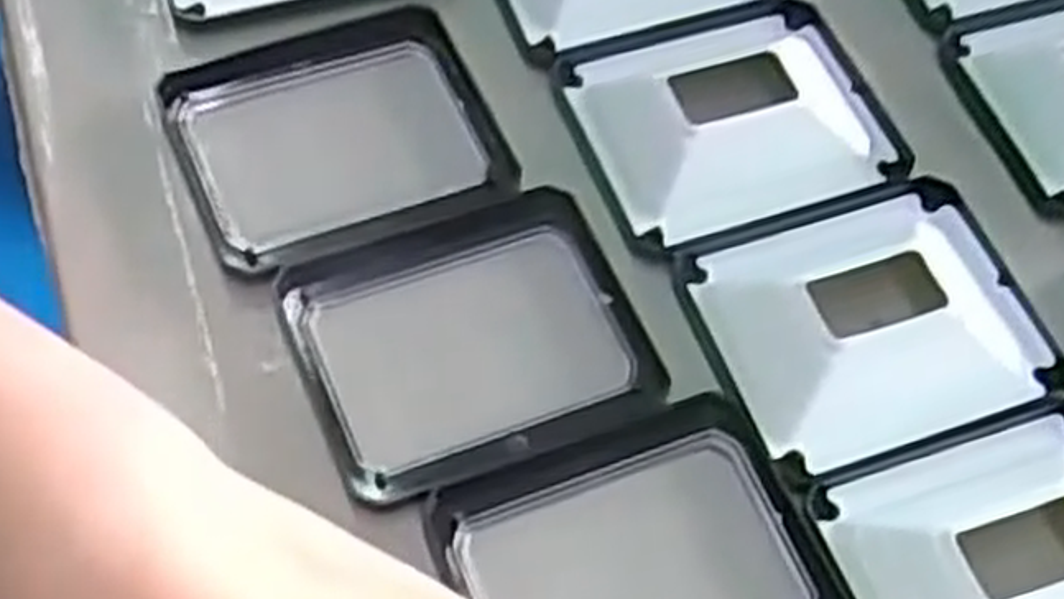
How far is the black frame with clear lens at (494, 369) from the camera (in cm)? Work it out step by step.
Endpoints: (312, 399), (618, 287)
True span ~ 8.0 cm
Apparent span = sqrt((618 - 312)**2 + (399 - 287)**2) = 326 px
Focal length ~ 1260 px
Depth = focal length * true span / apparent span = 1260 * 8.0 / 326 = 30.9 cm
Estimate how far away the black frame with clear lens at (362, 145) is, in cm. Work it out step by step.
Endpoints: (190, 185), (478, 93)
True span ~ 8.0 cm
Apparent span = sqrt((478 - 190)**2 + (185 - 93)**2) = 302 px
Depth = focal length * true span / apparent span = 1260 * 8.0 / 302 = 33.4 cm
